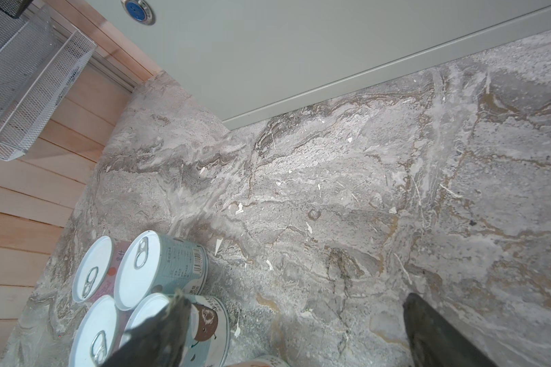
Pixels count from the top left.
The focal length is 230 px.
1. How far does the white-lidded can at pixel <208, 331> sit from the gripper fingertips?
160mm
